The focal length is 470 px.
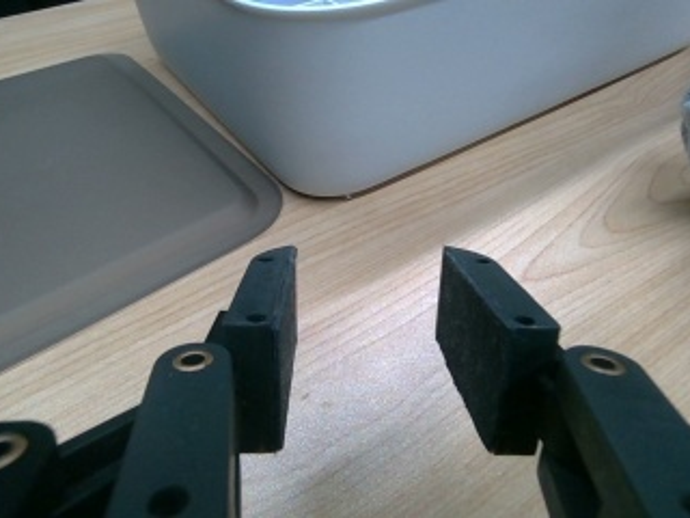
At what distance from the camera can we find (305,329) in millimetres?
156

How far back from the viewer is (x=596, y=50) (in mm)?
234

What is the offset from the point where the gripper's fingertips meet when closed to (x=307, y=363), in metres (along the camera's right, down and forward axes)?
(-0.016, 0.025, 0.033)

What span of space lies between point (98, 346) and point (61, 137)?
15.1cm

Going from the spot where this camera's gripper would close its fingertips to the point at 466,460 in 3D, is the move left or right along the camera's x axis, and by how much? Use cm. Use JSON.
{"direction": "right", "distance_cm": 2.8}

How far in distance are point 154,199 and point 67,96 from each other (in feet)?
0.442

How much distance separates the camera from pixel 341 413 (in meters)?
0.135

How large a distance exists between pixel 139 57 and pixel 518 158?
0.865 ft

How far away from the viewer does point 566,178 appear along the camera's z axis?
0.210 metres

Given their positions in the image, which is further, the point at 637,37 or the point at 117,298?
the point at 637,37

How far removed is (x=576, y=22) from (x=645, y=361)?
0.151m

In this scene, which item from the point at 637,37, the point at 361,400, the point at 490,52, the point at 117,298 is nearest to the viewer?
the point at 361,400

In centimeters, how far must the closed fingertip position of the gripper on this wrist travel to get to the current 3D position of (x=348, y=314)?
4.7

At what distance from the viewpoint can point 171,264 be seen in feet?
0.584

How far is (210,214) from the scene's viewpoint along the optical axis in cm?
19.7

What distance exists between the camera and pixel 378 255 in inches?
7.05

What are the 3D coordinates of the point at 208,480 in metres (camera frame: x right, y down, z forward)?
(-0.014, 0.023, 0.048)

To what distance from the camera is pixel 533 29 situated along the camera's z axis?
0.197 meters

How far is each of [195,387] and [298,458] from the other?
0.074 metres

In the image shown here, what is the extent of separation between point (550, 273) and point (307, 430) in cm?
10.3

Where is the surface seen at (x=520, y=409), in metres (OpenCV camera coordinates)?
(0.028, 0.024, 0.076)

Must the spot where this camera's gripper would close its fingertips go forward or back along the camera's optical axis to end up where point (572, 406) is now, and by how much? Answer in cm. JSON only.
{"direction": "back", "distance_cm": 4.9}

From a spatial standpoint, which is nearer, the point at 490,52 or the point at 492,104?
the point at 490,52

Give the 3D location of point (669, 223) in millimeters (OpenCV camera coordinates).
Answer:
(127, -14, 188)

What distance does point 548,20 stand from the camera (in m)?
0.199

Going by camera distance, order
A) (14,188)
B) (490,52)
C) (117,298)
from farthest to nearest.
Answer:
(14,188)
(490,52)
(117,298)
